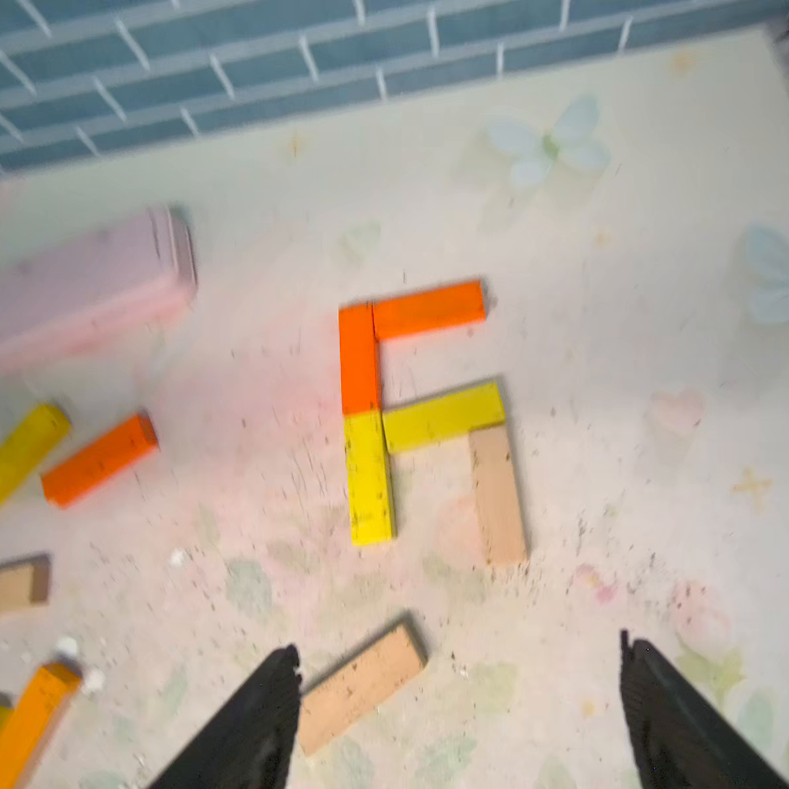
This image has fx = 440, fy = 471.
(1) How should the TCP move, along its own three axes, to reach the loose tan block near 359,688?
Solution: 6.1 cm to the left, 19.8 cm down and 12.3 cm forward.
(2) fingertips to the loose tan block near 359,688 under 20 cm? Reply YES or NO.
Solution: NO.
